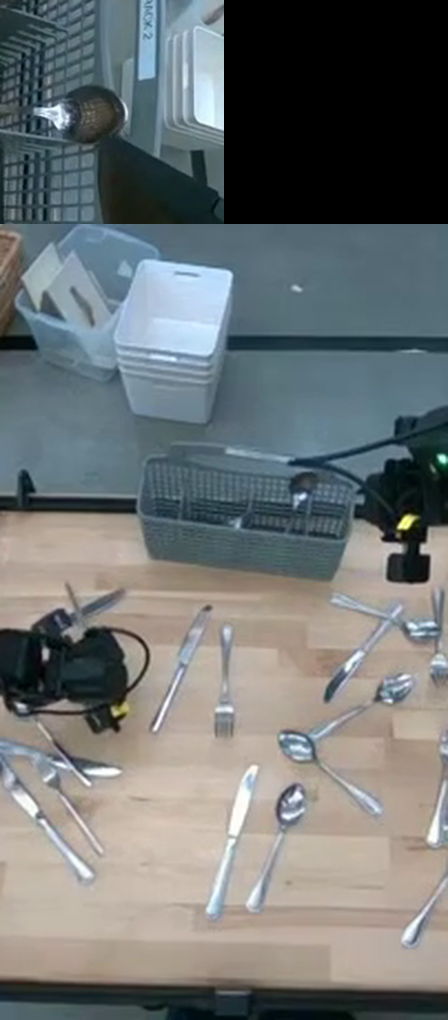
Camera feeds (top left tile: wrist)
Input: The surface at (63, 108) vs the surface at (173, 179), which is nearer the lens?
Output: The surface at (173, 179).
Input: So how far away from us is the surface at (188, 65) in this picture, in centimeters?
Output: 153.5 cm.
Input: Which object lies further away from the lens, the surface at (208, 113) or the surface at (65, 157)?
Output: The surface at (208, 113).
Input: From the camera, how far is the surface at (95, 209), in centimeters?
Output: 31.0 cm.
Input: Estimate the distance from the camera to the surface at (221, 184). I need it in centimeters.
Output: 203.2 cm.
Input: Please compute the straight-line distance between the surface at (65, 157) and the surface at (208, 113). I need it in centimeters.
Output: 123.1 cm.
